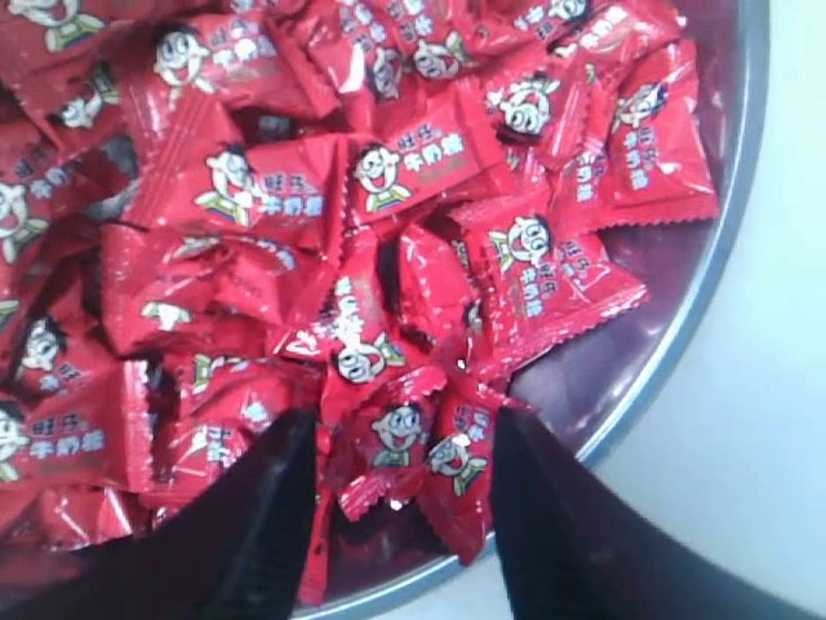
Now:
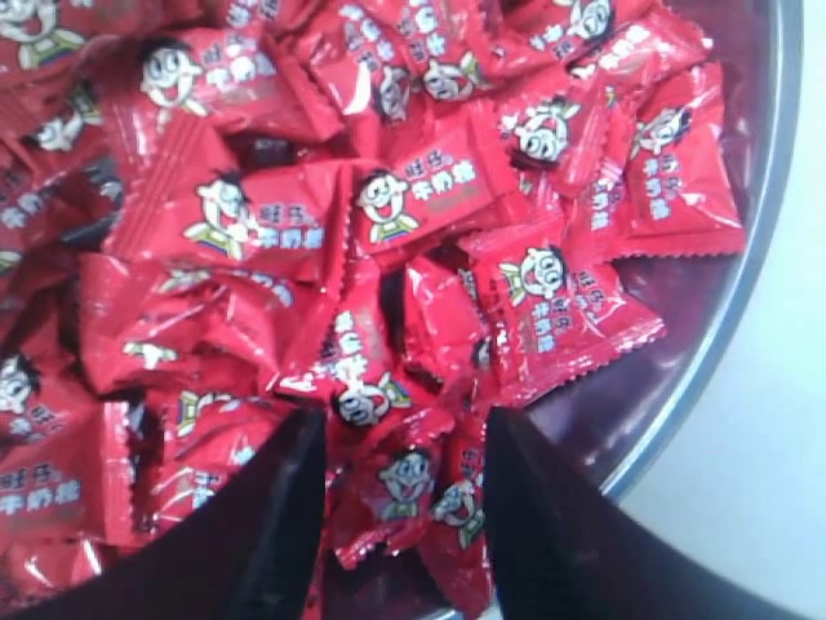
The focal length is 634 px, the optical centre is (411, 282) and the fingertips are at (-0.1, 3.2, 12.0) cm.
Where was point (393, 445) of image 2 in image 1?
[387, 400]
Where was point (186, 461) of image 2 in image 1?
[201, 417]
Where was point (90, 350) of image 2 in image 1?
[112, 315]
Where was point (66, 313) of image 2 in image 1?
[89, 281]
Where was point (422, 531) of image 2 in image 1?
[420, 482]
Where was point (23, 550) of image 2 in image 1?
[54, 495]
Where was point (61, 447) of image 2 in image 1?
[86, 400]
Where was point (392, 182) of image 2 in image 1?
[386, 154]
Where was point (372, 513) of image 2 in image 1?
[366, 460]
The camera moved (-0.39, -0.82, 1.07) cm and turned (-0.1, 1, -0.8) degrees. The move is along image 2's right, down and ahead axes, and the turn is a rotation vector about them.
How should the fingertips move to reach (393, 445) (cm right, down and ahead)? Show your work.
In image 1: (387, 400)
Lens distortion: small
Corrected for the turn = (387, 400) rotated by (0.1, -1, 0.8) degrees = (374, 399)
Shift in y = 399 - 445 = -46 px
Pixels from centre = 399 - 282 = 117 px
Depth = (focal length × move down - pixels from centre × move ahead) / shift = (634 × (-0.82) - 117 × 1.07) / (-46) = (-519.88 - 125.19) / (-46) = -645.07 / (-46) = 14.0 cm
Right of the camera = (x - centre x) × depth / focal length = (393 - 411) × 14.0 / 634 = -0.4 cm
Down from the camera = (y - centre y) × depth / focal length = (445 - 282) × 14.0 / 634 = 3.6 cm
Offset = (right, down, depth) - fingertips = (-0.4, 3.6, 14.0) - (-0.1, 3.2, 12.0) = (-0.3, 0.4, 2.0) cm
Would closing now pinch that exact spot? no
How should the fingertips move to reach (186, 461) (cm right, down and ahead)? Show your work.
In image 1: (201, 417)
Lens distortion: small
Corrected for the turn = (201, 417) rotated by (0.1, -1, 0.8) degrees = (187, 414)
Shift in y = 414 - 461 = -47 px
Pixels from centre = 414 - 282 = 132 px
Depth = (focal length × move down - pixels from centre × move ahead) / shift = (634 × (-0.82) - 132 × 1.07) / (-47) = (-519.88 - 141.24) / (-47) = -661.12 / (-47) = 14.1 cm
Right of the camera = (x - centre x) × depth / focal length = (186 - 411) × 14.1 / 634 = -5.0 cm
Down from the camera = (y - centre y) × depth / focal length = (461 - 282) × 14.1 / 634 = 4.0 cm
Offset = (right, down, depth) - fingertips = (-5.0, 4.0, 14.1) - (-0.1, 3.2, 12.0) = (-4.9, 0.8, 2.1) cm
Would closing now pinch that exact spot? no
